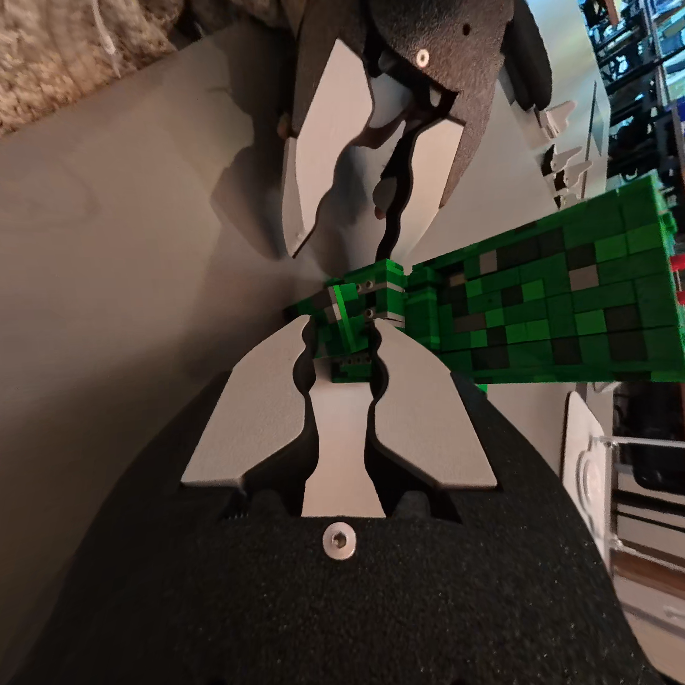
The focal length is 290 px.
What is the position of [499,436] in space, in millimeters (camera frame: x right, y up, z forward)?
(40, -24, 73)

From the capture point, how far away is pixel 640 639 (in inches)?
90.62

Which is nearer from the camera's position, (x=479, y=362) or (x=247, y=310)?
(x=479, y=362)

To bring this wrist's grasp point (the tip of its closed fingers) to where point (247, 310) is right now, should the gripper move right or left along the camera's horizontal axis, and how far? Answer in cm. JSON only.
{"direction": "left", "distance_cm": 5.2}

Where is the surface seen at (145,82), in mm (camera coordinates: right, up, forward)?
(-96, 126, 140)

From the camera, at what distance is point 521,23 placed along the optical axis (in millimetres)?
461

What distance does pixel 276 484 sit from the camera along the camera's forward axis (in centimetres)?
6.8

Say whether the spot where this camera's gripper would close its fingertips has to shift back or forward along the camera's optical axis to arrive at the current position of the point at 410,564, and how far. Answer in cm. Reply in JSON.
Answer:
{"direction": "back", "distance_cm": 9.7}

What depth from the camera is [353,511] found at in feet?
0.59

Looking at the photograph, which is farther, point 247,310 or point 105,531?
point 247,310

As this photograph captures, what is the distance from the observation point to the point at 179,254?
0.459 ft

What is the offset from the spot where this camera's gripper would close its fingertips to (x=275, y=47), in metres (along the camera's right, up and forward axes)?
(-0.044, 0.183, 0.044)

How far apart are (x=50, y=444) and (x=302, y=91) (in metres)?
0.17

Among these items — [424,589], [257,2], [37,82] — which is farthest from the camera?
[257,2]

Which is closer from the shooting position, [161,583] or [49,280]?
[161,583]

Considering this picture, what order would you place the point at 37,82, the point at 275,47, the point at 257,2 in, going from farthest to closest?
the point at 275,47 → the point at 257,2 → the point at 37,82

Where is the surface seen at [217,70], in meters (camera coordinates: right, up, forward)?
(-0.071, 0.154, 0.162)

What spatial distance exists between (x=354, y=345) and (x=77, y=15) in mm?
166

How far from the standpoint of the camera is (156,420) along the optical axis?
0.13 meters

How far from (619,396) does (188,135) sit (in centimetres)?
304.4

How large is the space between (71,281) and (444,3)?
19.2 centimetres

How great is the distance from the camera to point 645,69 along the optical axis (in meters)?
3.02

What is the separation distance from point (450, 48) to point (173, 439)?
7.48 inches

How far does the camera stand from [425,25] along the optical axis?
12.3cm

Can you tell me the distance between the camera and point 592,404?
48.8 cm

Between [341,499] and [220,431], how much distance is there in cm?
13.2

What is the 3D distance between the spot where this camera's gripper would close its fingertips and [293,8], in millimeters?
169
